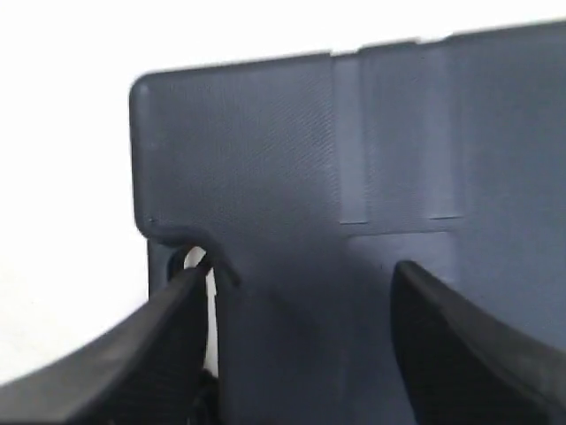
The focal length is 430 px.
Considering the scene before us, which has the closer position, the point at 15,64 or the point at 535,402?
the point at 535,402

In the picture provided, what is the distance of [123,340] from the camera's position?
0.261ft

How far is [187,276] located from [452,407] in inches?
2.53

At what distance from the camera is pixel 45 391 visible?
2.43 inches

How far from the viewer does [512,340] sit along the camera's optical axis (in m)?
0.076

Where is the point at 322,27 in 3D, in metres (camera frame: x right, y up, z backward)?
(0.024, 0.098, -0.258)

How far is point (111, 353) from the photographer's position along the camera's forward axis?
75mm

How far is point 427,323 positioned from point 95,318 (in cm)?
22.7

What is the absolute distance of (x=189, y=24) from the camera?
0.276 meters

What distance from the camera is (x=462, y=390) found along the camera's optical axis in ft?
0.226

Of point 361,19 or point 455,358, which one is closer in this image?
point 455,358

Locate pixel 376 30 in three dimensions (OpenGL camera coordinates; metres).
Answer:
(0.055, 0.095, -0.253)

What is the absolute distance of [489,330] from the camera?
8.0cm

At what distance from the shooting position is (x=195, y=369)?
9.8cm

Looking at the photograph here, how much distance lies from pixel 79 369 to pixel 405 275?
74mm

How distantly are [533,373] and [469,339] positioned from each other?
0.014 meters

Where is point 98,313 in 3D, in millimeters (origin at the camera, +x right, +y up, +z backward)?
(-109, -71, -262)

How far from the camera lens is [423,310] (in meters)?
0.094

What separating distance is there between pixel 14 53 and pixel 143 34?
89 millimetres

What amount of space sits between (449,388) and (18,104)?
30.3 cm
